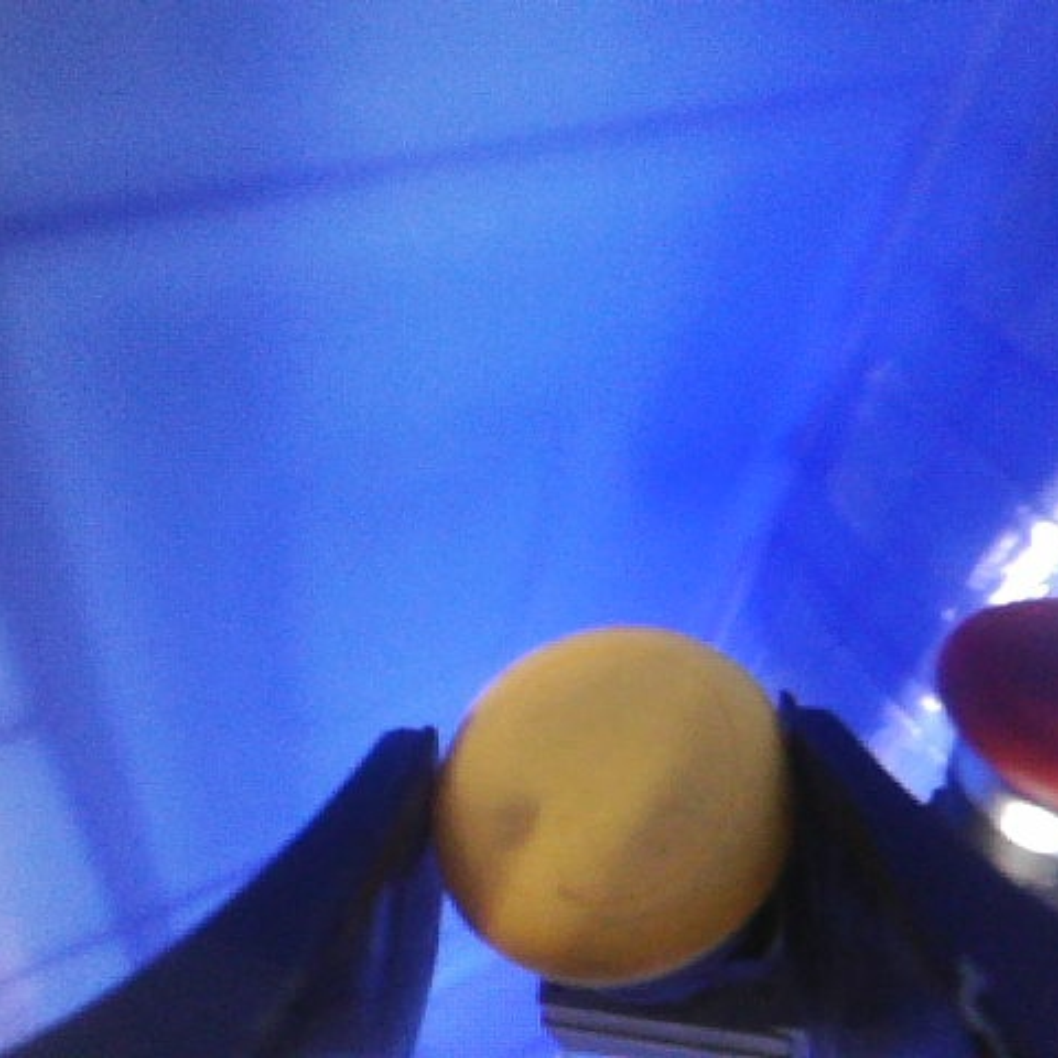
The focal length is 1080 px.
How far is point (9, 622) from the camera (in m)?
0.128
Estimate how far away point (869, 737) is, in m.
0.211
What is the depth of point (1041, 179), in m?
0.152
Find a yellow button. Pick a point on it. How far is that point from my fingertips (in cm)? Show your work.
Where the fingertips would meet: at (616, 801), depth ≈ 11.7 cm
Yellow button: at (611, 814), depth ≈ 10.3 cm
Forward = object depth − fingertip depth = 10.3 − 11.7 = -1.4 cm
Right of the fingertips ≈ -0.1 cm
Down from the fingertips ≈ -0.3 cm
Straight-line distance = √(forward² + right² + down²) = √((-1.4)² + (-0.1)² + (-0.3)²) = 1.4 cm
